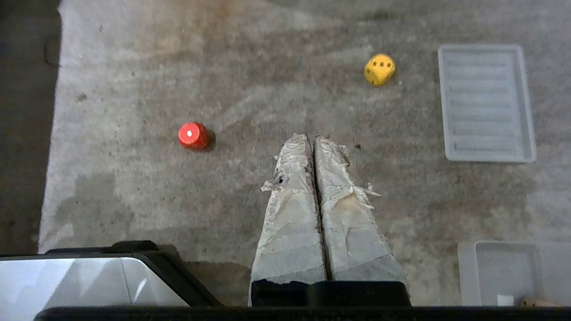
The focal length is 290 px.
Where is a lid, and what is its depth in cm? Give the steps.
Location: (486, 102)
Edges: (482, 44), (491, 161)
Span in the image = √((491 - 482)² + (161 - 44)²) = 117 px
True span ≈ 27.5 cm
Distance = focal length × true span / span in the image = 290 × 27.5 / 117 = 68.2 cm
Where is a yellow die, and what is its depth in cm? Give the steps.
Location: (380, 69)
Edges: (369, 59), (389, 79)
Span in the image = √((389 - 369)² + (79 - 59)²) = 28 px
True span ≈ 6.0 cm
Distance = focal length × true span / span in the image = 290 × 6.0 / 28 = 62.1 cm
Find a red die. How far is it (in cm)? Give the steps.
Location: (193, 136)
Edges: (178, 134), (209, 137)
Span in the image = √((209 - 178)² + (137 - 134)²) = 31 px
True span ≈ 6.7 cm
Distance = focal length × true span / span in the image = 290 × 6.7 / 31 = 62.7 cm
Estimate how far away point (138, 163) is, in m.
0.673
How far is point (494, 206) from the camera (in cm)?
60.4
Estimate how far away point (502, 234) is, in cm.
59.4
